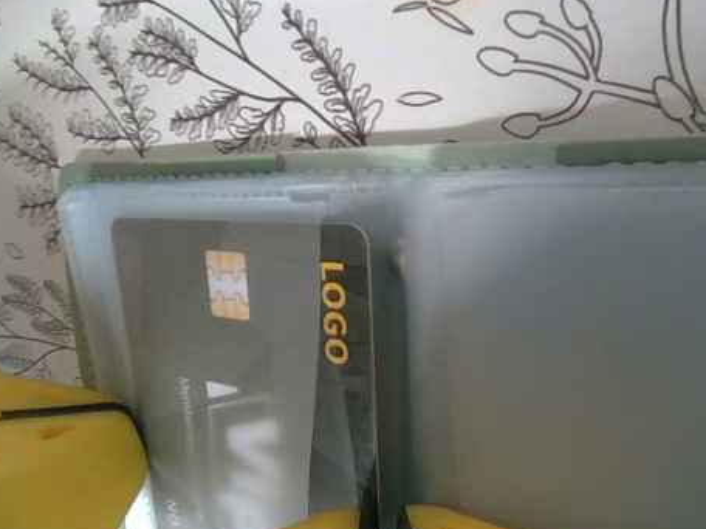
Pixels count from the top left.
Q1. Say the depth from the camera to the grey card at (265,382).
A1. Depth: 9.7 centimeters.

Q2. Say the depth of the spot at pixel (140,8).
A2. Depth: 11.5 centimeters.

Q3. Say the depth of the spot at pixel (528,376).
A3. Depth: 7.5 centimeters.

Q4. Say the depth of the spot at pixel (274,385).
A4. Depth: 9.6 centimeters.

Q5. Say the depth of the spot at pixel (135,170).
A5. Depth: 12.2 centimeters.

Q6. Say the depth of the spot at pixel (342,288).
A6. Depth: 8.8 centimeters.

